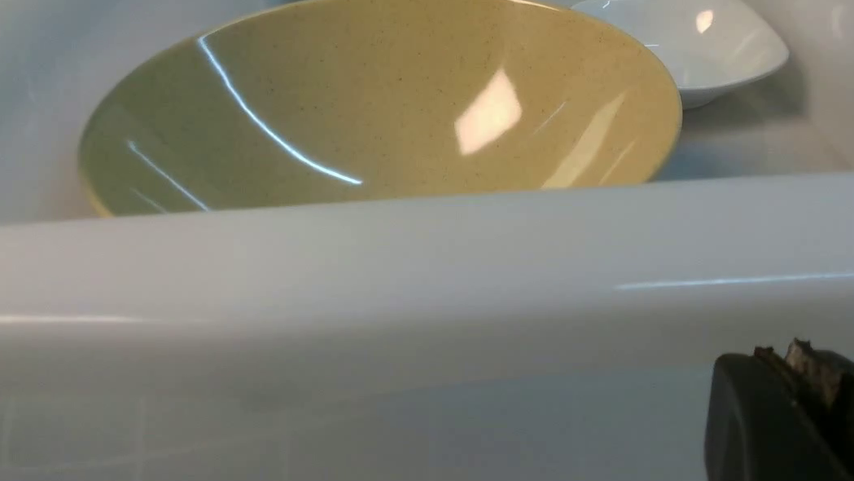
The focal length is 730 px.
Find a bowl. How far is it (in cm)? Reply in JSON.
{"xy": [379, 107], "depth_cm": 38.5}
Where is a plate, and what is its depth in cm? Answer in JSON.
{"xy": [689, 41], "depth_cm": 49.9}
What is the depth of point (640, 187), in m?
0.15
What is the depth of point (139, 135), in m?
0.29
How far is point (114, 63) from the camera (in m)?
0.31
